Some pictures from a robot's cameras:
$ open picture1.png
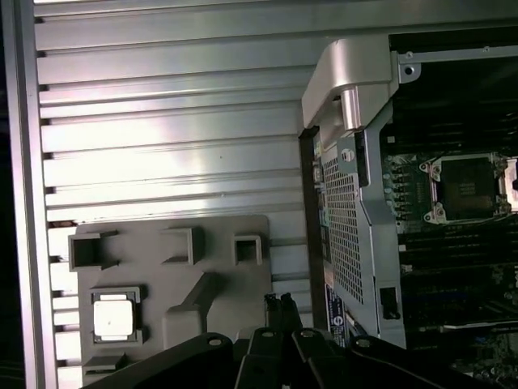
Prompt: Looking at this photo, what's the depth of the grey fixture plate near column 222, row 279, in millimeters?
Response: 361

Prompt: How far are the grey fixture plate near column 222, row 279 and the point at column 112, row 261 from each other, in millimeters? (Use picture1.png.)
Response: 124

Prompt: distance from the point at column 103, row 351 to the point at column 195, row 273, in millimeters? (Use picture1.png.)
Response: 135

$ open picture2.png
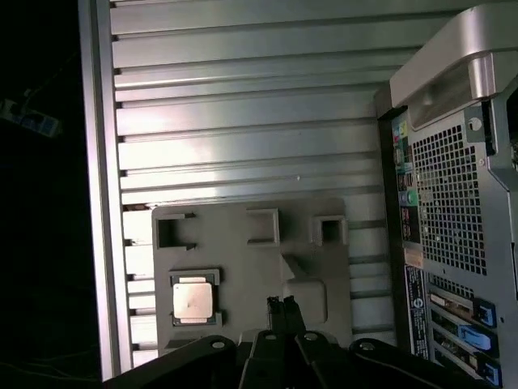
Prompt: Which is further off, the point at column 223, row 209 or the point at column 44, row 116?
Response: point at column 44, row 116

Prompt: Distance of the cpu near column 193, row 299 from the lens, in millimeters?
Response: 344

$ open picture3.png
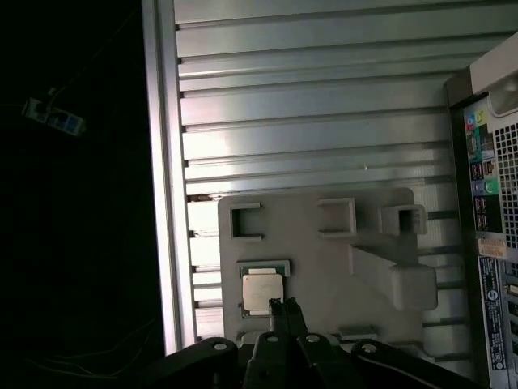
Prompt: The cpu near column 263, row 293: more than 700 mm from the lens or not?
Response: no

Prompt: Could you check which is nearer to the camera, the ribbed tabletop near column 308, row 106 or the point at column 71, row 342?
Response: ribbed tabletop near column 308, row 106

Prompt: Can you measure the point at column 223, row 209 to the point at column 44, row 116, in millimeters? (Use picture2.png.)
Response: 1154

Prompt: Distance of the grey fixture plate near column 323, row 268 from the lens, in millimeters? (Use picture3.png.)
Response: 351

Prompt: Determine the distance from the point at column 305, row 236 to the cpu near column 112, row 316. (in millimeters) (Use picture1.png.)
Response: 227

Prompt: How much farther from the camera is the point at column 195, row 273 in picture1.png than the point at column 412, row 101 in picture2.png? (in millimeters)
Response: 63

